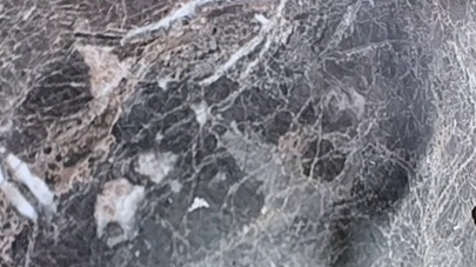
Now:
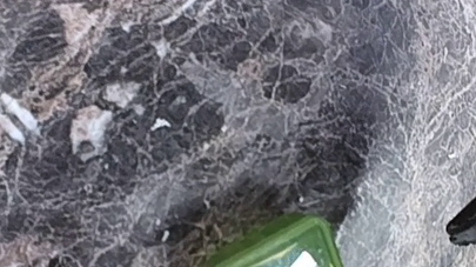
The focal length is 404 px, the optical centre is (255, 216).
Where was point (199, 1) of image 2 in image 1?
[241, 60]
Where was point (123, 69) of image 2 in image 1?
[159, 136]
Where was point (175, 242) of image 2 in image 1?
out of view
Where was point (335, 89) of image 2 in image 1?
[366, 166]
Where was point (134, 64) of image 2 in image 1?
[171, 130]
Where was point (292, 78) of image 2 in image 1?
[328, 154]
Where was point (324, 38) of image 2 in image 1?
[358, 110]
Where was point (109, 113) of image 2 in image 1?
[142, 189]
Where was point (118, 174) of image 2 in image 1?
[150, 263]
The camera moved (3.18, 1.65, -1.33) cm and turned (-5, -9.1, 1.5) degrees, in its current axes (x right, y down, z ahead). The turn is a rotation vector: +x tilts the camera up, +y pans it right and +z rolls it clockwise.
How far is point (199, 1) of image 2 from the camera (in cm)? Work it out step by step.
In image 1: (241, 60)
Lens distortion: too large to triangulate
Depth by eye ~ 12.4 cm
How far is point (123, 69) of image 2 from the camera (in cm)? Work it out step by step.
In image 1: (159, 136)
Lens distortion: too large to triangulate
Depth by eye ~ 11.7 cm
